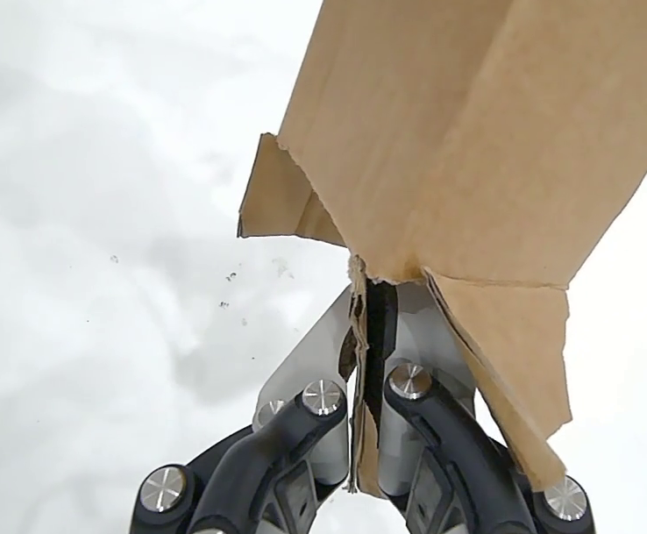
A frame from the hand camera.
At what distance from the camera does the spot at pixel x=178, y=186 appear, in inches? ~12.6 in
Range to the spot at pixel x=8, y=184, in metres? ~0.302 m
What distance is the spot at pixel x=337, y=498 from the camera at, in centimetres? ~25.7 cm
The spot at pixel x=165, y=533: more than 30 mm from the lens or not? yes
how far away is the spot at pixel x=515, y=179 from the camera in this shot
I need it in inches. ~2.8 in
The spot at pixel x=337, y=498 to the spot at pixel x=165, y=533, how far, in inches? ~8.5 in
